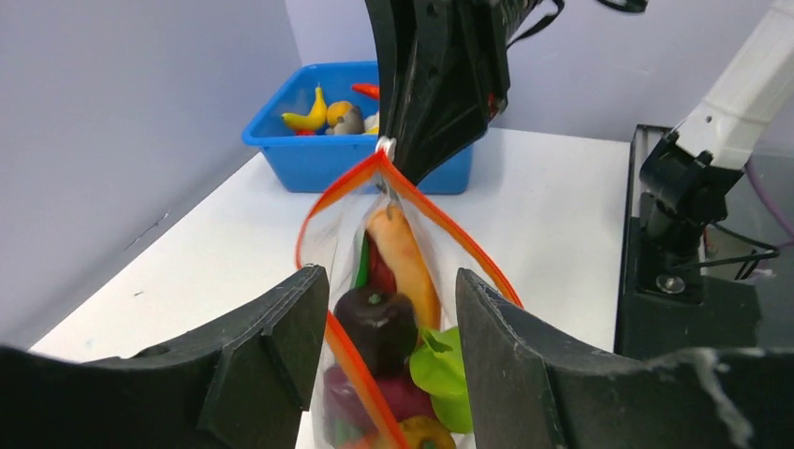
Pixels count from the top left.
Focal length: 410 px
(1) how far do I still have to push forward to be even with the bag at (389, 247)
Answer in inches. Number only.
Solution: 2.6
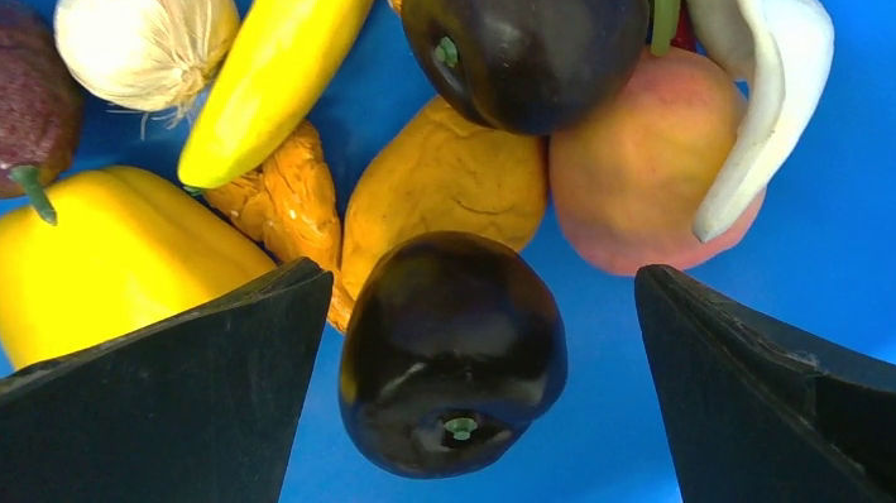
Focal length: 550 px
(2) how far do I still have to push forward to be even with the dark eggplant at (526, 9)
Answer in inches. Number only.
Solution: 1.2
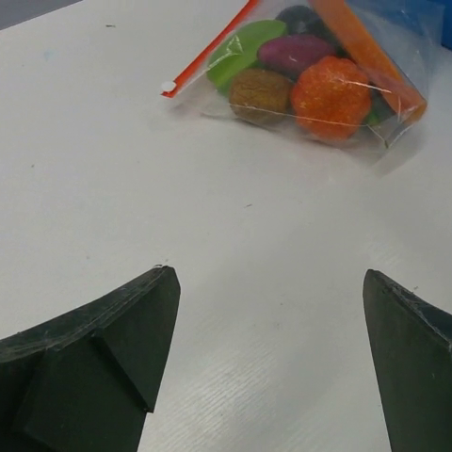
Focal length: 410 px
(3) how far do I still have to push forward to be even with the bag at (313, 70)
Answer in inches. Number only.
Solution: 11.3
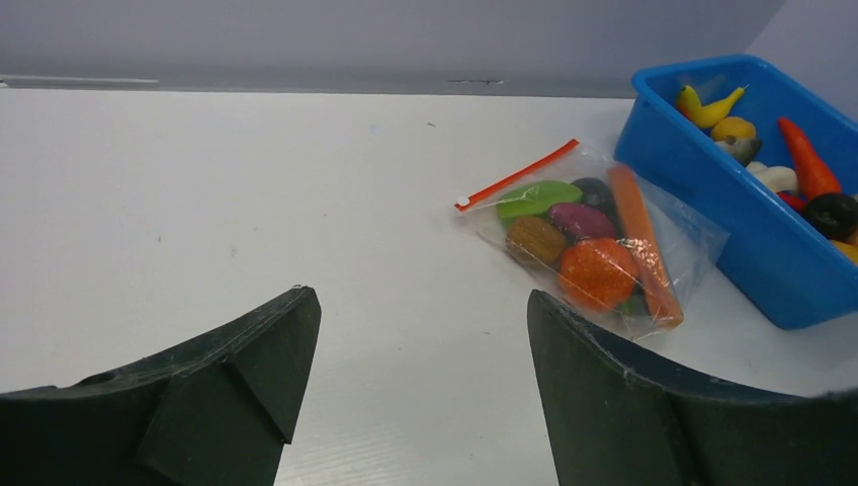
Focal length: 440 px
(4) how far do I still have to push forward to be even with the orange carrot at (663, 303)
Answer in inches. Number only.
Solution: 5.8
